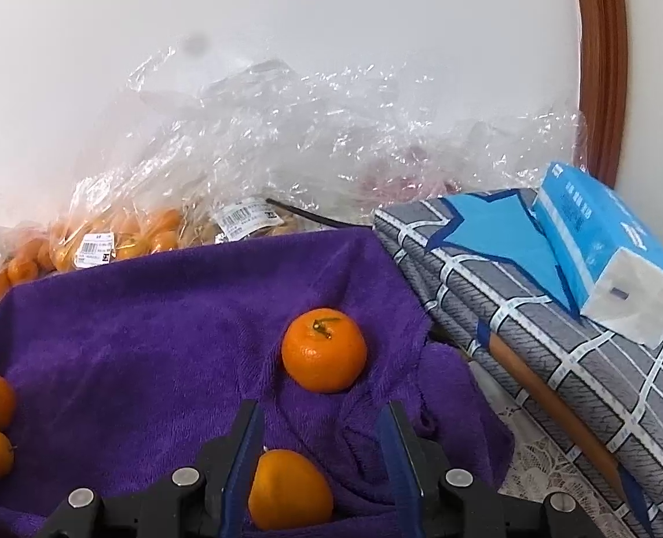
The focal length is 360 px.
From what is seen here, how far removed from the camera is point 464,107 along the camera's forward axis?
1.295 feet

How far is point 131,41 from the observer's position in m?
0.29

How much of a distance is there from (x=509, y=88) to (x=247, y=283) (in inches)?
16.22

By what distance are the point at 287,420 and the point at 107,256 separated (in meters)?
0.25

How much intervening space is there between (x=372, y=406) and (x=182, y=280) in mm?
169

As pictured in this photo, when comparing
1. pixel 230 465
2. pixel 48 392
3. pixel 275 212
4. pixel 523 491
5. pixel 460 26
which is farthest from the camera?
pixel 460 26

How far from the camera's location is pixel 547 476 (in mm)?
125

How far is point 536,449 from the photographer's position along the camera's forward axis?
13.9 centimetres

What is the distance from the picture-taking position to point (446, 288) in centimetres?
20.2

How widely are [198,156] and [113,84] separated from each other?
0.15 metres

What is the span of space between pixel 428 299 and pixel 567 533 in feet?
0.59

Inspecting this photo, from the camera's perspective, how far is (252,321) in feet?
0.72

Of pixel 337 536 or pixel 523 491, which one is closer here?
pixel 337 536

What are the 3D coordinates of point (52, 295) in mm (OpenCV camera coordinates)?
(-233, 13, 230)

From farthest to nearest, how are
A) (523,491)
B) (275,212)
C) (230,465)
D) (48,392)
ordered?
1. (275,212)
2. (48,392)
3. (523,491)
4. (230,465)

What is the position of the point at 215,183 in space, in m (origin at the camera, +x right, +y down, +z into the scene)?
(-0.112, -0.086, 0.330)

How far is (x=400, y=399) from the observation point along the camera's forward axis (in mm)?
155

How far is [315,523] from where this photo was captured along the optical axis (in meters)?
0.10

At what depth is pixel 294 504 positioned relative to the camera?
10.1cm

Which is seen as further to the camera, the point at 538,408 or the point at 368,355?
the point at 368,355

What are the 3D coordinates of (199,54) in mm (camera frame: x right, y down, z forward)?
(-141, -244, 323)

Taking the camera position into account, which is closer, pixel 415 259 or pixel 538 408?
pixel 538 408

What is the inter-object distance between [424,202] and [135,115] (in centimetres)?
32.3
